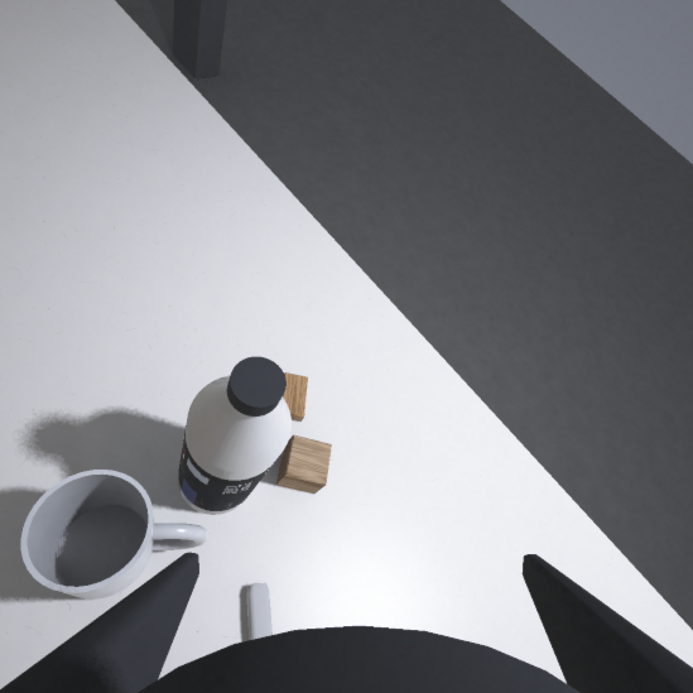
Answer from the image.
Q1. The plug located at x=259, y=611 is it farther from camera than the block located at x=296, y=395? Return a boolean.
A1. False

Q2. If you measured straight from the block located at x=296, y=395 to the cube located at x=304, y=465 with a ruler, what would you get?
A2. About 3.1 in.

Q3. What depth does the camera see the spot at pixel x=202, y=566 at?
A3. About 13.9 in.

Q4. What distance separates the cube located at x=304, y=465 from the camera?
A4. About 15.1 in.

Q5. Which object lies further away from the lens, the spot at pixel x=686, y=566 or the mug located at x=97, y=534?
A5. The spot at pixel x=686, y=566.

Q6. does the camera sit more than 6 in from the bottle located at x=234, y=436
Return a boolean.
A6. True

